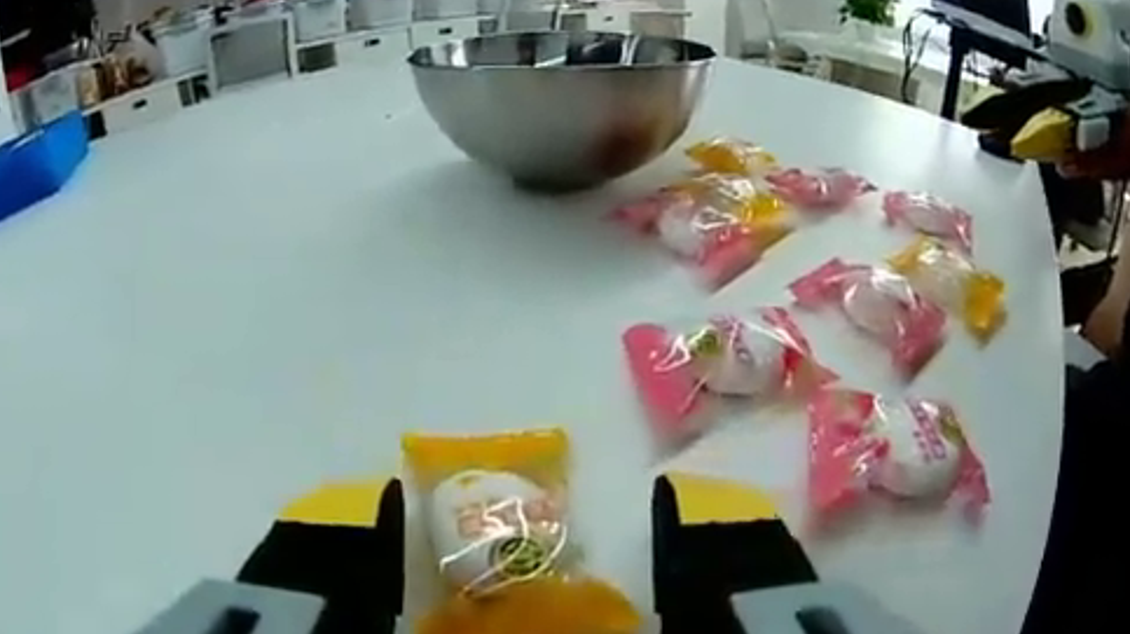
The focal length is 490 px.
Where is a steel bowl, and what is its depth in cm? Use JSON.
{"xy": [567, 113], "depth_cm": 23.4}
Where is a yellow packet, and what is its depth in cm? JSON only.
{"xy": [515, 611], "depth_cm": 8.8}
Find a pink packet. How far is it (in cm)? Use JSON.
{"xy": [904, 448], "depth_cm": 10.4}
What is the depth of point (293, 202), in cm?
32.3
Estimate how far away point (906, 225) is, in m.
0.259
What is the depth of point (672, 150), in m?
0.379
